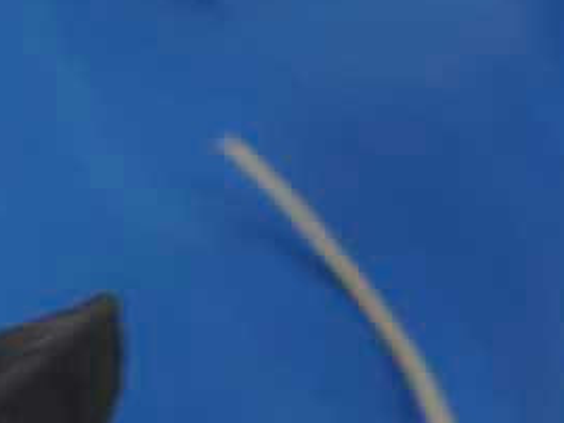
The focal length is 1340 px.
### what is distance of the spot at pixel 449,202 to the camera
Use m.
0.345m

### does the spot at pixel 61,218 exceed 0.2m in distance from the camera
Yes

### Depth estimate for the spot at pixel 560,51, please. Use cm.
37.8cm

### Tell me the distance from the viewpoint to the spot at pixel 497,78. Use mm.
371mm

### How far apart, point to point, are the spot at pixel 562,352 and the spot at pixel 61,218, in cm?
13.0cm

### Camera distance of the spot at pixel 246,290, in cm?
33.0cm

